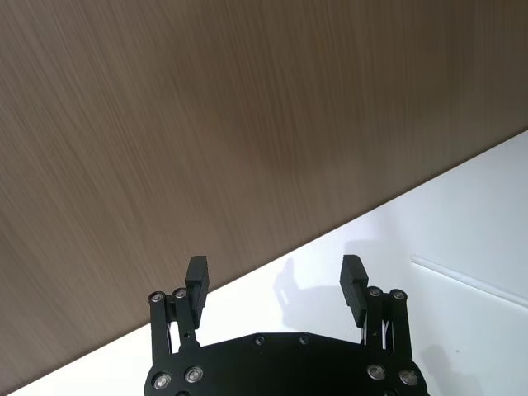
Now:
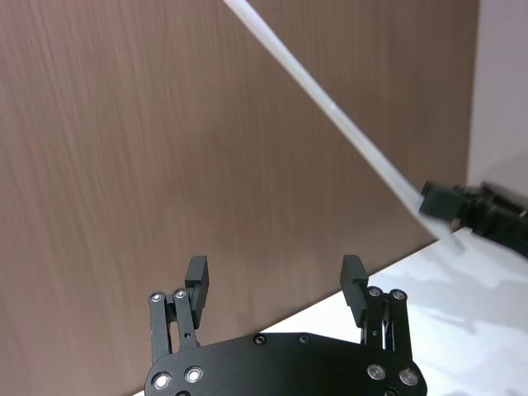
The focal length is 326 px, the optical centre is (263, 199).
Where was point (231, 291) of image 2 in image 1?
[257, 206]
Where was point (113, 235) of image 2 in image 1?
[108, 149]
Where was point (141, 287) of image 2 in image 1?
[152, 205]
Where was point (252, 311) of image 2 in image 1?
[285, 227]
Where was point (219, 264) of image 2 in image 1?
[237, 176]
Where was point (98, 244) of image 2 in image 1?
[94, 160]
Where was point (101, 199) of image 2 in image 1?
[84, 108]
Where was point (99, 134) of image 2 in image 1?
[62, 28]
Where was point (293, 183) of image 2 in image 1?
[317, 72]
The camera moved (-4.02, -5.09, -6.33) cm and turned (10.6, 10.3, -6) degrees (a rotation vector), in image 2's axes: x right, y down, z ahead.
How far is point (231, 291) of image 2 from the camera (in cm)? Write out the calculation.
Match in image 1: (257, 206)
Lens distortion: small
With the camera's turn undone = (257, 206) rotated by (-10.6, -10.3, 6) degrees = (193, 264)
Shift in x = 193 − 231 = -38 px
Pixels from centre = 193 − 263 = -70 px
Depth = (focal length × move right − pixels from centre × move ahead) ÷ shift = (326 × (-4.02) − (-70) × (-6.33)) ÷ (-38) = (-1310.52 − 443.1) ÷ (-38) = -1753.62 ÷ (-38) = 46.1 cm
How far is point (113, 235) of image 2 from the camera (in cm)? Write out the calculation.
Match in image 1: (108, 149)
Lens distortion: small
With the camera's turn undone = (108, 149) rotated by (-10.6, -10.3, 6) degrees = (36, 187)
Shift in x = 36 − 113 = -77 px
Pixels from centre = 36 − 263 = -227 px
Depth = (focal length × move right − pixels from centre × move ahead) ÷ shift = (326 × (-4.02) − (-227) × (-6.33)) ÷ (-77) = (-1310.52 − 1436.91) ÷ (-77) = -2747.43 ÷ (-77) = 35.7 cm
